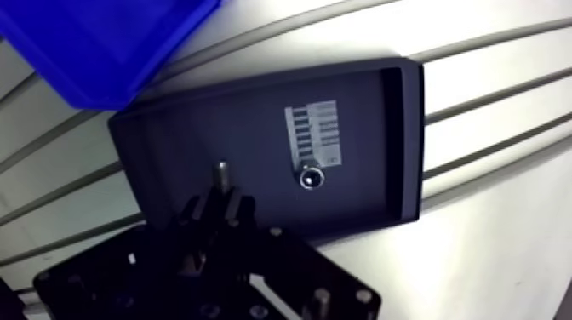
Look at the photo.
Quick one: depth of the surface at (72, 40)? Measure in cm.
16.6 centimetres
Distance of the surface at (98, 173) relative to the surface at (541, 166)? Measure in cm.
41.9 centimetres
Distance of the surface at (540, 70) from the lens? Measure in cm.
21.9 centimetres
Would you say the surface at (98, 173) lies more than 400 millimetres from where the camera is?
no
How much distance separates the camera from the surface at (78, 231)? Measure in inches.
10.5 inches
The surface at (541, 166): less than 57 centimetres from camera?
yes
